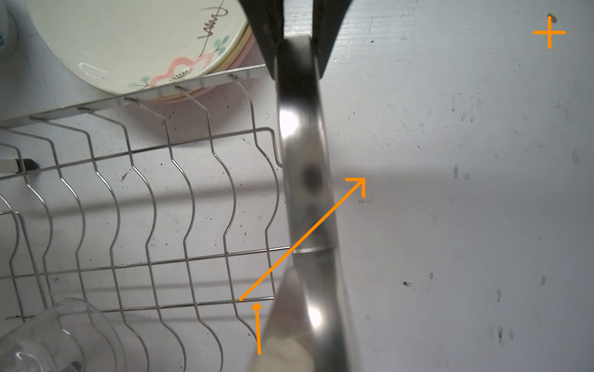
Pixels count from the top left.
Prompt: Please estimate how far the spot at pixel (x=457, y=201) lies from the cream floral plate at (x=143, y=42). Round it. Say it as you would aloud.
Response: thirty-one centimetres

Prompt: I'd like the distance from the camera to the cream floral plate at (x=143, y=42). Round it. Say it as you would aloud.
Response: eighteen centimetres

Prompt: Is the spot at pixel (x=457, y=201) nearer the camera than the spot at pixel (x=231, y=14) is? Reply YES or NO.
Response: NO

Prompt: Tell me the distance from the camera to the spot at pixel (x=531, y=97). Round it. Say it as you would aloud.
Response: eighteen centimetres

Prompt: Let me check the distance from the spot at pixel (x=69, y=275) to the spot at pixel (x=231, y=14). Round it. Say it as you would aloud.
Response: thirty centimetres

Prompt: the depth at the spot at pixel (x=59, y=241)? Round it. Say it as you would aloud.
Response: twenty-three centimetres

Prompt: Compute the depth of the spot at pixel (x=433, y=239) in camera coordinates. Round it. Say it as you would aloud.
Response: twenty centimetres

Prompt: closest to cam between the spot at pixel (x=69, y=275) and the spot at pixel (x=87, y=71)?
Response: the spot at pixel (x=87, y=71)

